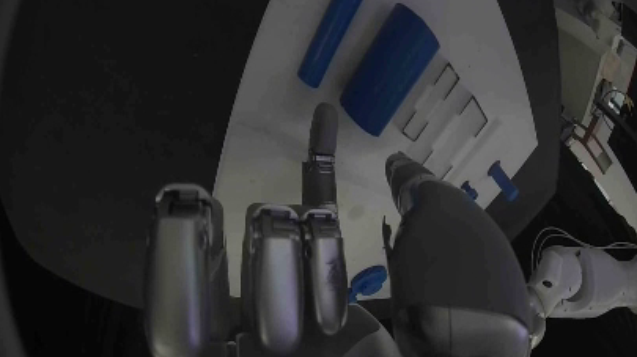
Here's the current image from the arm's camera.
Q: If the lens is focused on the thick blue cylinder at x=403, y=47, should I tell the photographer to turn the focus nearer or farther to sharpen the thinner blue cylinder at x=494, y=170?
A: Farther
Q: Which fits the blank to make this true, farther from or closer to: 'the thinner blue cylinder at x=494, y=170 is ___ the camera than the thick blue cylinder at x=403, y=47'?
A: Farther from
